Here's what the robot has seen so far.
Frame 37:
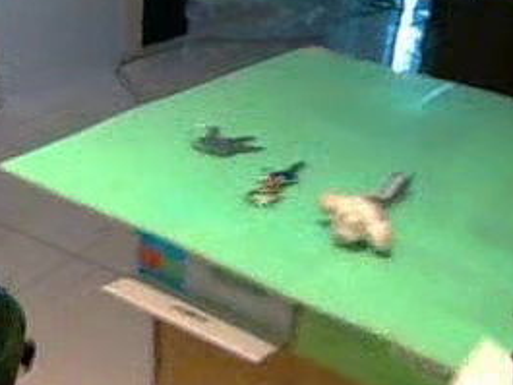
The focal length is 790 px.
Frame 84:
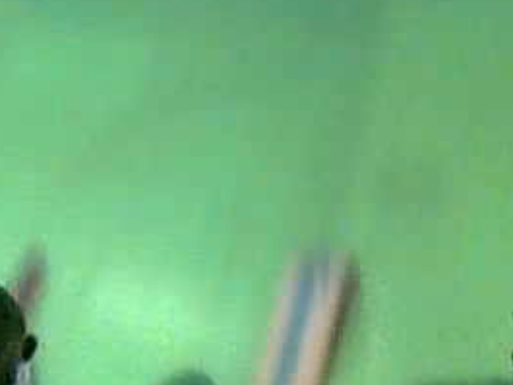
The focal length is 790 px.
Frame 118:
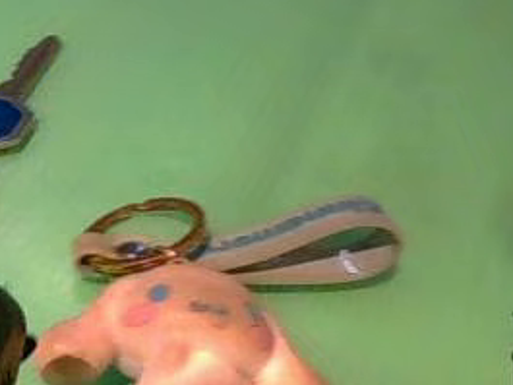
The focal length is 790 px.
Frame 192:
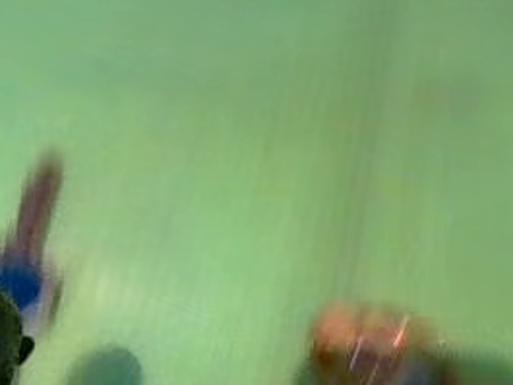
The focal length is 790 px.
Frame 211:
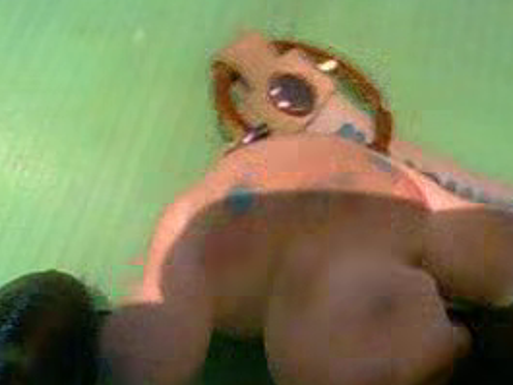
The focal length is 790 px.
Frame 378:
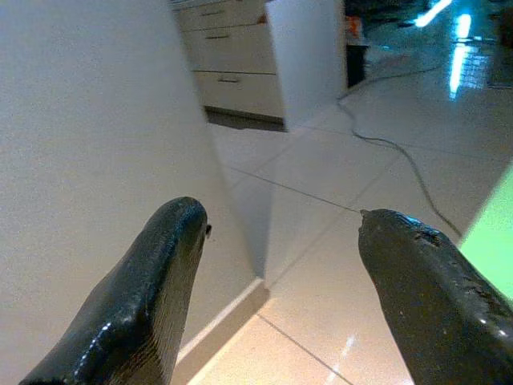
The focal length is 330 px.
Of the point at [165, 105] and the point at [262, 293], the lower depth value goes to the point at [165, 105].
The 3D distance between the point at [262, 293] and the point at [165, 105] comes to 23.0 inches.
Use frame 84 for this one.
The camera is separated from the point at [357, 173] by 7.8 inches.
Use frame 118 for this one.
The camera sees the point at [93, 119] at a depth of 7.1 inches.
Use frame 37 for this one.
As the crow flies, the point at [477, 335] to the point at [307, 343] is 3.5 inches.
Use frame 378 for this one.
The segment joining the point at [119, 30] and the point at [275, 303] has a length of 30.0 inches.
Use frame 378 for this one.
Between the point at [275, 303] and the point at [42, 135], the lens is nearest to the point at [42, 135].
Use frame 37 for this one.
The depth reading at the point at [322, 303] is 16.4 inches.
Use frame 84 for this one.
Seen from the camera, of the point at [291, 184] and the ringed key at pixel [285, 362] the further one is the point at [291, 184].
